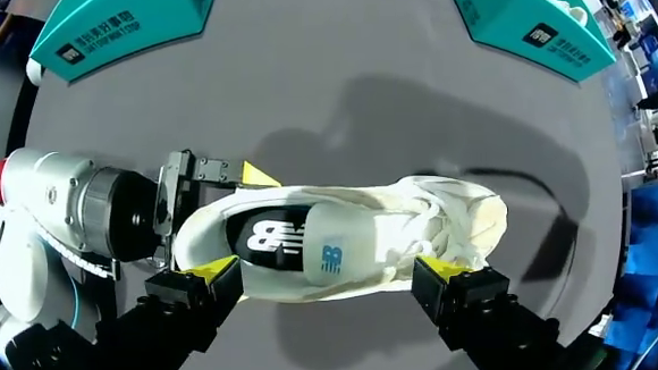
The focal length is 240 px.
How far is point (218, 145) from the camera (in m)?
0.244
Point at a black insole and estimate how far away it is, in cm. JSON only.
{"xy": [266, 236], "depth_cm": 19.4}
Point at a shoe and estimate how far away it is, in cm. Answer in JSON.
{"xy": [290, 250], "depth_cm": 19.5}
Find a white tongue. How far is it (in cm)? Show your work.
Position in the image: (348, 242)
Opposite edges: (352, 281), (360, 207)
Size in the image = √((360 − 352)² + (281 − 207)²) = 74 px
Actual size ≈ 4.9 cm
Depth = focal length × actual size / size in the image = 240 × 4.9 / 74 = 15.9 cm
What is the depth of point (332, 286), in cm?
14.8
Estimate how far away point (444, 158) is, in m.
0.248
